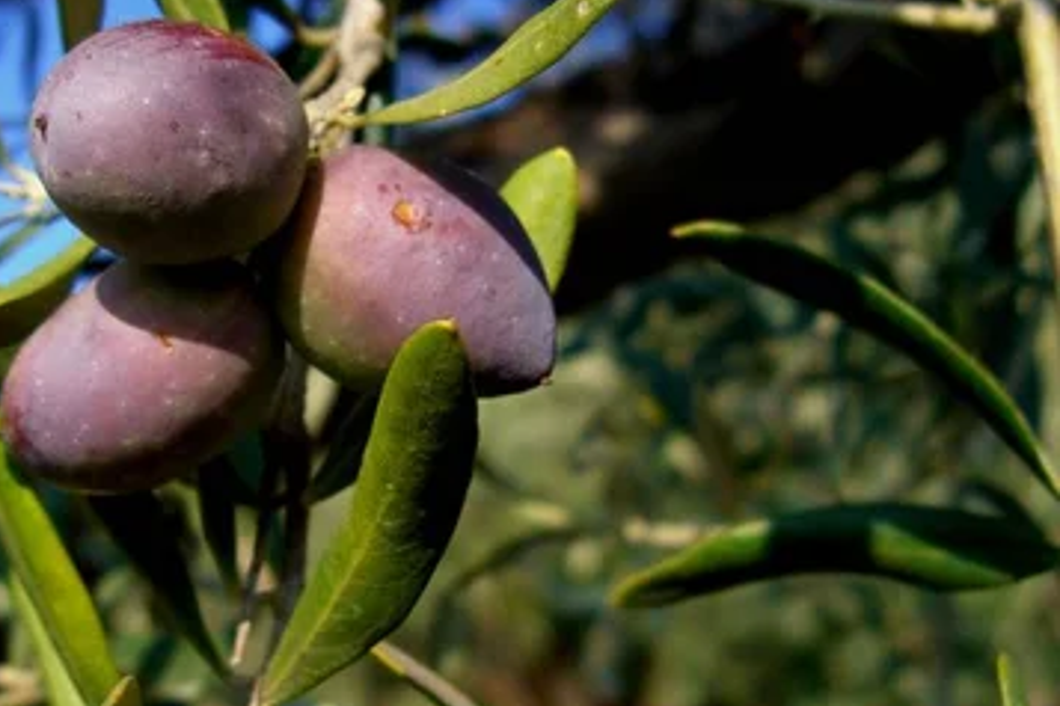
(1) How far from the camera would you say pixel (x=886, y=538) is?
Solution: 22.5 cm
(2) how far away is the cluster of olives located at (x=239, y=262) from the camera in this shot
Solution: 19.1 cm
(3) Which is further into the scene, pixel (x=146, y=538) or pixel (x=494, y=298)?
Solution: Pixel (x=146, y=538)
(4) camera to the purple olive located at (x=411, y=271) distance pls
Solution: 18.1 cm
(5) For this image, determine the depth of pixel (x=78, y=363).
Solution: 18.3 cm
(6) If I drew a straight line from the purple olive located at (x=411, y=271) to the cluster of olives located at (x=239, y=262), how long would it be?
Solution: 1.6 cm
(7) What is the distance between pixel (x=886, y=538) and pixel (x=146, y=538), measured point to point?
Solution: 6.6 cm
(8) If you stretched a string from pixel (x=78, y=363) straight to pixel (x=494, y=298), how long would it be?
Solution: 3.1 cm
